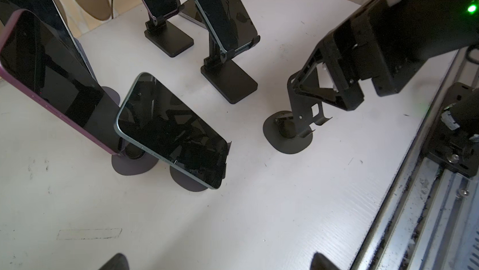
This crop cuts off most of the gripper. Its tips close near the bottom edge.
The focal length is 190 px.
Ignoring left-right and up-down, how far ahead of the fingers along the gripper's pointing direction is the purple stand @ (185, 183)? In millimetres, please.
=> around 190 mm
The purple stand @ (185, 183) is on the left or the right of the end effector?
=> left
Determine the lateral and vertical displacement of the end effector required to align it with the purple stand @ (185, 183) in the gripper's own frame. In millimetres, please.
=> left: 52 mm / down: 85 mm
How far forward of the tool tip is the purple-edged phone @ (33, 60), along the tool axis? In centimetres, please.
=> around 12.2 cm
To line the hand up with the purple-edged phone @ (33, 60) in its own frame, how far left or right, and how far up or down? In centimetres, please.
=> left: 16.0 cm / up: 8.2 cm
